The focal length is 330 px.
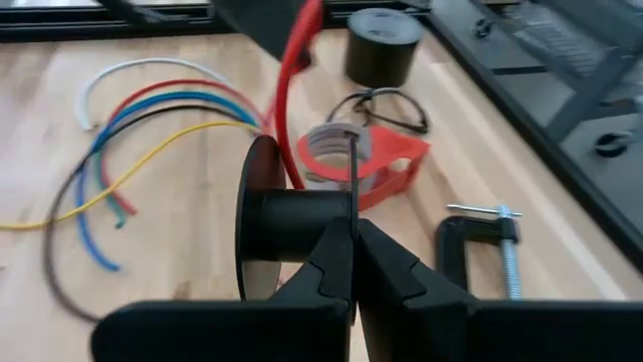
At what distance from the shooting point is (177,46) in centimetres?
51.3

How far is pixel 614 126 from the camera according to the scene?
1585 millimetres

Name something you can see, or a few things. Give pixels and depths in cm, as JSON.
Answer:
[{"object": "spool", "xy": [292, 236], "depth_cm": 12.2}, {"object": "red tape dispenser", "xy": [377, 162], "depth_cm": 31.1}]

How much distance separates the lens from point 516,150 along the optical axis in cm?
42.3

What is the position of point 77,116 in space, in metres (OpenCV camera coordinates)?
(-0.304, -0.078, 0.402)

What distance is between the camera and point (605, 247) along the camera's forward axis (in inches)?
13.38

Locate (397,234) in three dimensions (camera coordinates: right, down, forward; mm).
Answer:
(78, 57, 331)

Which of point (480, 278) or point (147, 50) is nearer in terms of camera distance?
point (480, 278)

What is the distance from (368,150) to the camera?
33.9 centimetres

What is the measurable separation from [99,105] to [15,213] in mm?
167

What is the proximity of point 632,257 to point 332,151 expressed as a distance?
1.087 ft

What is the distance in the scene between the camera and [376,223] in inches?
13.25

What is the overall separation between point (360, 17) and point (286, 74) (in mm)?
384

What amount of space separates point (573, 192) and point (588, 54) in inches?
46.68

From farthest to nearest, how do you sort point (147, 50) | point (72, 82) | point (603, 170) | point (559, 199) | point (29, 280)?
point (603, 170), point (147, 50), point (72, 82), point (559, 199), point (29, 280)

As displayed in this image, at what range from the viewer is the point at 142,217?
32.1 centimetres

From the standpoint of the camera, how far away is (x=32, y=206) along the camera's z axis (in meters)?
0.32

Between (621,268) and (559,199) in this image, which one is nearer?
(621,268)
